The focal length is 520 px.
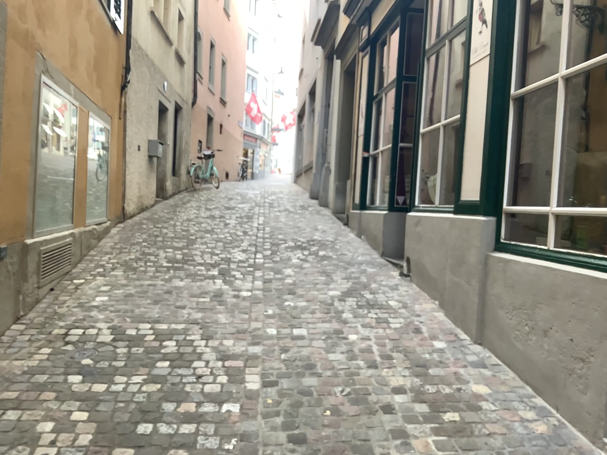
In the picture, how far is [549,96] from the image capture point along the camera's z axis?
3212mm

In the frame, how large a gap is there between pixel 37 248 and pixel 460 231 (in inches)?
126

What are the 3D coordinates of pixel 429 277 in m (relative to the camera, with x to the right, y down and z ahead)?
(1.10, 0.43, 4.54)

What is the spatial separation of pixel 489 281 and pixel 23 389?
2.78 metres

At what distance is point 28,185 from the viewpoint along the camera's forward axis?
3.67 m

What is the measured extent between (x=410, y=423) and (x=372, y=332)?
3.90ft

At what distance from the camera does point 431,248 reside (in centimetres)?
449

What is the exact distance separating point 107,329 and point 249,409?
1.46 m

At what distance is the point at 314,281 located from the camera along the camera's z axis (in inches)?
193

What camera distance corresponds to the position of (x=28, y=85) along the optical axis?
354cm

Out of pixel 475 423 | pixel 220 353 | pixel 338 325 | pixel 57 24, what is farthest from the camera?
pixel 57 24

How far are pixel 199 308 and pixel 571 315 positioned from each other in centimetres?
260

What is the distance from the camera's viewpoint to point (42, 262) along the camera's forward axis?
4131mm

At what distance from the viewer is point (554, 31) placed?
10.3 feet

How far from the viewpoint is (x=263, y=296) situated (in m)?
4.40

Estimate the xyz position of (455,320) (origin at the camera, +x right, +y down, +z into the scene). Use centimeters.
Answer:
(113, 68, 383)

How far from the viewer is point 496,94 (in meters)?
3.43

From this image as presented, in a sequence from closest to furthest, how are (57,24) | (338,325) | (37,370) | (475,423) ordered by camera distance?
(475,423)
(37,370)
(338,325)
(57,24)

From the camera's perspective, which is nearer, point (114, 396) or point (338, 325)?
point (114, 396)

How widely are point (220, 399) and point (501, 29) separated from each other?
113 inches

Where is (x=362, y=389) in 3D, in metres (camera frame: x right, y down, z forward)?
(0.32, 0.87, 2.79)

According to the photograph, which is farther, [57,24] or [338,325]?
[57,24]

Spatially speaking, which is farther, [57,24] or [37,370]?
[57,24]
